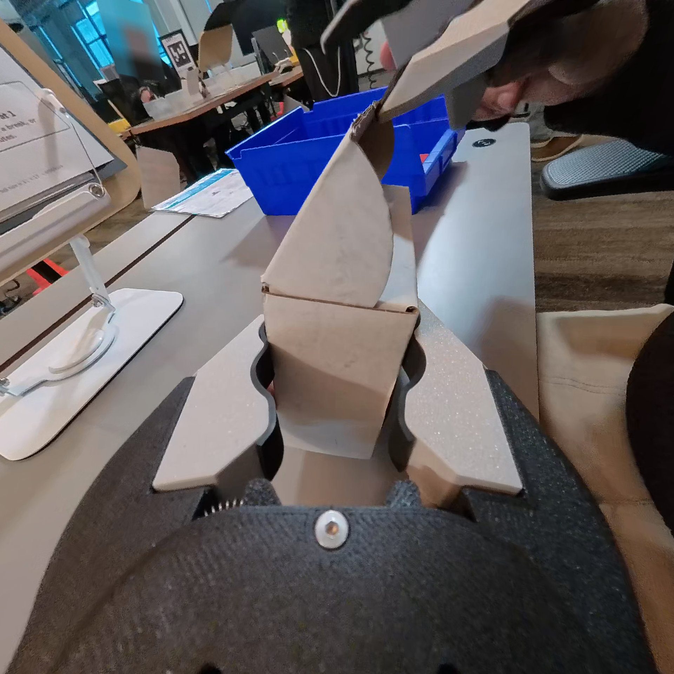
Input: So how far away from us is the blue bin at (x=289, y=174) in this picture, in centimetres?
Output: ~39.7 centimetres
Input: What depth would a depth sensor at the camera report for the paper sheet at (x=207, y=195), in centimetres?
Output: ~64.4 centimetres
Input: Need the camera-distance difference: the spot at pixel (x=595, y=125) minus the brown cardboard mailer box at (x=339, y=383). Report lengths in centimetres.
Output: ~11.6 centimetres
Input: Compute the norm of the vector from the blue bin at (x=289, y=174) to the brown cardboard mailer box at (x=339, y=383). Report lengths in centimetres.
Output: ~38.2 centimetres
Input: Could you check which is nearer to the camera, the grey table at (x=474, y=237) or the spot at pixel (x=21, y=221)?
Output: the spot at pixel (x=21, y=221)
Input: Checking: how far is the grey table at (x=474, y=237) from the spot at pixel (x=304, y=337), in centimetres?
Output: ~27.9 centimetres
Input: The spot at pixel (x=117, y=95) is less than 600 centimetres from camera, true? Return a boolean.
Output: true
